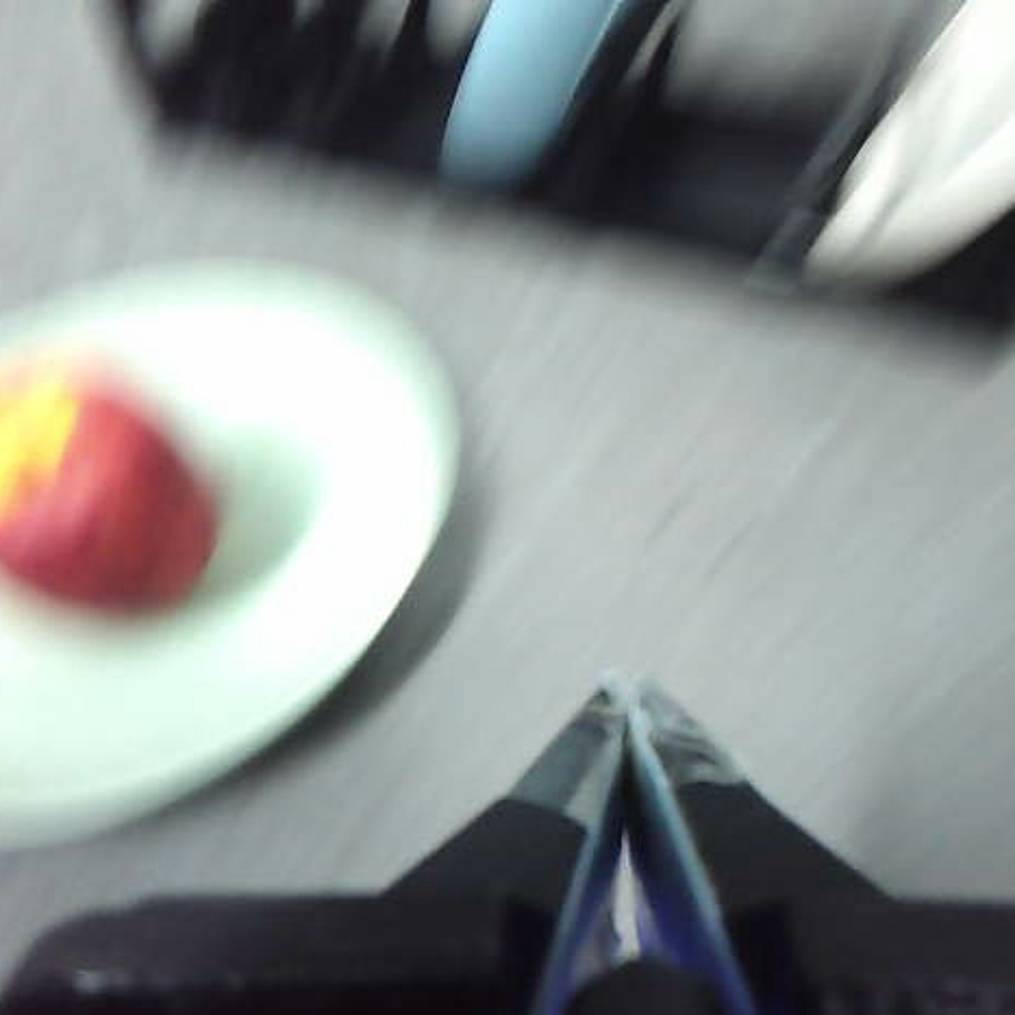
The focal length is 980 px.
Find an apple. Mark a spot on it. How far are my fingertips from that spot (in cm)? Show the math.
Where the fingertips would meet: pixel (627, 707), depth ≈ 13.4 cm
Apple: pixel (68, 487), depth ≈ 25.8 cm
Ahead = object depth − fingertip depth = 25.8 − 13.4 = 12.4 cm
Right of the fingertips ≈ -14.7 cm
Down from the fingertips ≈ -3.4 cm
Total distance = √(ahead² + right² + down²) = √(12.4² + (-14.7)² + (-3.4)²) = 19.5 cm
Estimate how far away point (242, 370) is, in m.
0.368
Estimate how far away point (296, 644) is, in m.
0.298
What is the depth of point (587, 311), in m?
0.399
